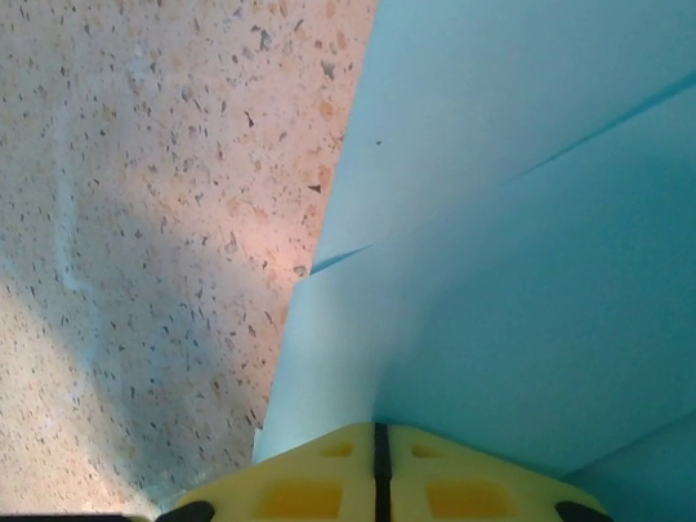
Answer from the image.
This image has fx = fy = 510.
3D dist point (516, 25) to point (30, 313) - 21.3 cm
measured distance point (514, 438) to point (344, 159) - 5.2 cm
measured depth of point (30, 313) - 20.7 cm
Distance (point (273, 257), point (123, 101)) - 6.4 cm
point (516, 25) distance from lens - 6.3 cm
